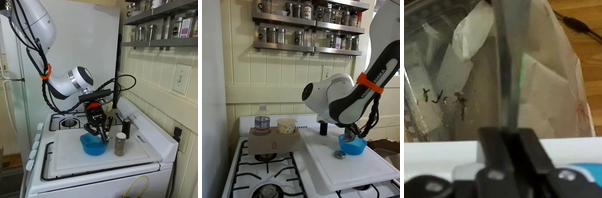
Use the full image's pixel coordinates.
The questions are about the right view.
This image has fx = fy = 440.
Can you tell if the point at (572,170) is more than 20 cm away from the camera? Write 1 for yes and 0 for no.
0
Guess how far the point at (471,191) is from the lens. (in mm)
About 128 mm.
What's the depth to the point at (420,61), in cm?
About 56.2 cm.
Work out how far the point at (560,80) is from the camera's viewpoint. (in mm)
About 528 mm.
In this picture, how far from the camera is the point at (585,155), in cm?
About 24.9 cm.
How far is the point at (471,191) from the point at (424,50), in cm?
About 45.1 cm.
